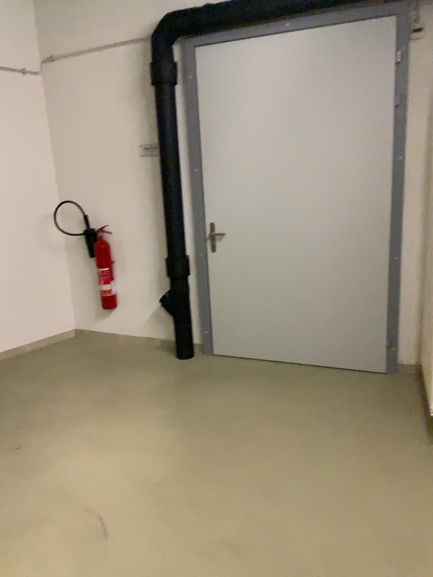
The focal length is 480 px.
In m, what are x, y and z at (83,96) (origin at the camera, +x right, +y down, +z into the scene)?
(-1.10, -1.54, 3.99)

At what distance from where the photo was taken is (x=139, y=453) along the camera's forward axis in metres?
2.61

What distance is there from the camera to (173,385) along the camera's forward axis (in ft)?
11.2

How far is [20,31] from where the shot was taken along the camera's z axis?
3.91m

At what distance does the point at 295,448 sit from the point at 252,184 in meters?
1.84

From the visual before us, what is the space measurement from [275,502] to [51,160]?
11.3 ft

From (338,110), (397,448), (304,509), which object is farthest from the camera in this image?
(338,110)

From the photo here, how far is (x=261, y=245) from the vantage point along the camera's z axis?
356cm

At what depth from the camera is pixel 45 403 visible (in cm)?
325

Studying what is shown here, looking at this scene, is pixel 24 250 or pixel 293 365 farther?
pixel 24 250

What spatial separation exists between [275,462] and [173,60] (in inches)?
106

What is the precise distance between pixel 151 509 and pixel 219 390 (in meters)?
1.23

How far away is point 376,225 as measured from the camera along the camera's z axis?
10.5 feet

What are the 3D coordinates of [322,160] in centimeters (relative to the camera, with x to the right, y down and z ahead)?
(72, -82, 323)

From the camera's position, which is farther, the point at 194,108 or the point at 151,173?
the point at 151,173

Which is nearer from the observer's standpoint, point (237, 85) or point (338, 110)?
point (338, 110)

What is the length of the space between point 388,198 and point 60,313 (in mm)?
3028

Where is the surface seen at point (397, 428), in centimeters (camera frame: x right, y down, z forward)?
(102, 82, 269)

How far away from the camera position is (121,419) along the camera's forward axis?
117 inches

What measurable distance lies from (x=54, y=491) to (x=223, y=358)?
5.87 feet

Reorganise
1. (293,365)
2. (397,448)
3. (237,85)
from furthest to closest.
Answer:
1. (293,365)
2. (237,85)
3. (397,448)

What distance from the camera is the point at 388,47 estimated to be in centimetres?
293

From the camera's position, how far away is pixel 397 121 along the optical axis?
300 cm
